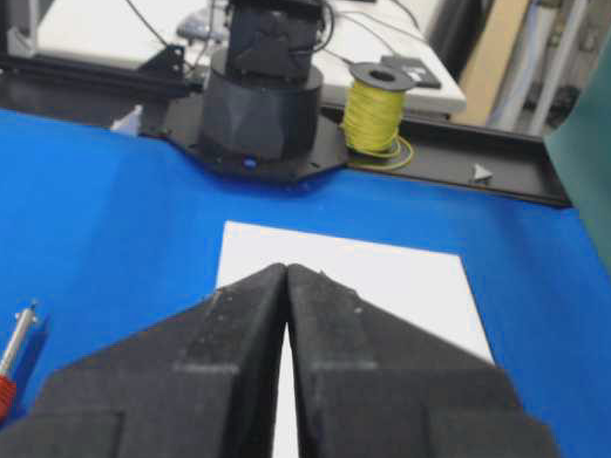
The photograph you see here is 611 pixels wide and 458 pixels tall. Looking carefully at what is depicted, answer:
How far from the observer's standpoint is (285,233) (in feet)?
1.988

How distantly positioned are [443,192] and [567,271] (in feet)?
0.447

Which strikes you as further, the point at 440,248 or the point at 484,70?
the point at 484,70

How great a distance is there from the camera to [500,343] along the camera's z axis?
0.539 meters

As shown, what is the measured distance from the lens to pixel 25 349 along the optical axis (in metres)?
0.446

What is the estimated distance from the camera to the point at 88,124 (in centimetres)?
73.8

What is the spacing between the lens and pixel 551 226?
705mm

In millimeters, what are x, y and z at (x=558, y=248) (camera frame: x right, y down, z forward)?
(222, 18, 671)

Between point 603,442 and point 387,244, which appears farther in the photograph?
point 387,244

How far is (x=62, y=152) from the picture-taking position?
65.9 centimetres

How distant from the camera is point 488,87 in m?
2.439

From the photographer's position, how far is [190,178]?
0.652m

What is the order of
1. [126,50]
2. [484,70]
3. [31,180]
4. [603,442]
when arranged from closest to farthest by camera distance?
1. [603,442]
2. [31,180]
3. [126,50]
4. [484,70]

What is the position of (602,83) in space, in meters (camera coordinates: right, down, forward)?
(0.256, -0.125, 0.665)

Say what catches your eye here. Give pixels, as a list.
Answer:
- yellow wire spool (378, 102)

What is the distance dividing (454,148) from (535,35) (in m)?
1.590

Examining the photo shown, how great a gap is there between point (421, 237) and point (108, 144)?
289 millimetres

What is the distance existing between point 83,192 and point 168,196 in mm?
67
